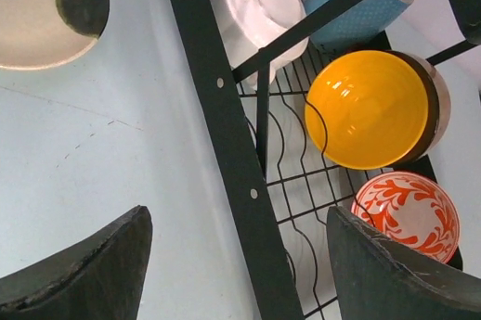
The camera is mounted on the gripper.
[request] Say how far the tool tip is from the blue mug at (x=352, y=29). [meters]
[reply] ~0.363 m.
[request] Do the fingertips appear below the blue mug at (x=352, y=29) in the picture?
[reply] Yes.
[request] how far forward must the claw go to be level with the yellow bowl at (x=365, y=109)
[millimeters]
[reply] ~246 mm.
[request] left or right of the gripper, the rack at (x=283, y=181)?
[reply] Right.
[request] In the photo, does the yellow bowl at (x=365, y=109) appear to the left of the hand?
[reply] No.
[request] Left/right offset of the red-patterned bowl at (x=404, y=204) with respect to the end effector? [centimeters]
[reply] Right: 19.1 cm.
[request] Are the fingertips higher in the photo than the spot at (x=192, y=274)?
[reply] Yes.
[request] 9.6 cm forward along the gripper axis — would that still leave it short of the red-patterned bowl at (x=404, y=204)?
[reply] Yes.
